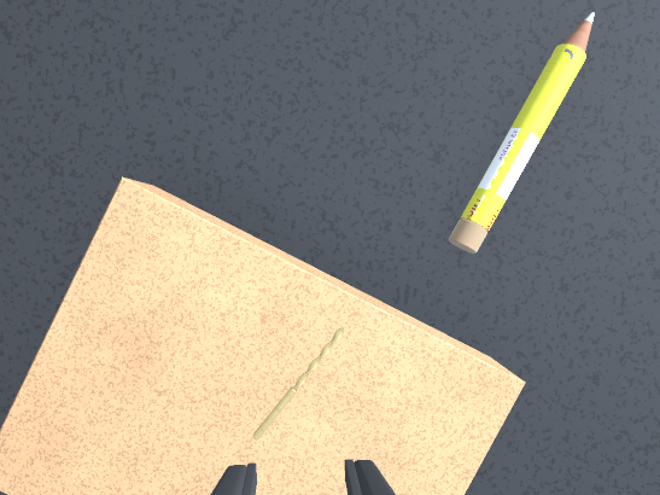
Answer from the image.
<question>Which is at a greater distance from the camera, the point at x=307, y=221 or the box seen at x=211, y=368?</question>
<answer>The point at x=307, y=221</answer>
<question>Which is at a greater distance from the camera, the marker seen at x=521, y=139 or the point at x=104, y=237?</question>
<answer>The marker seen at x=521, y=139</answer>
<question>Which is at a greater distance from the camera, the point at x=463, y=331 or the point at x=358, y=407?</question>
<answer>The point at x=463, y=331</answer>
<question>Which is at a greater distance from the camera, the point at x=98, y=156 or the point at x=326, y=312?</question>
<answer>The point at x=98, y=156</answer>
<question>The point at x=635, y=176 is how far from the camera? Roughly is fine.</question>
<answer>246mm</answer>
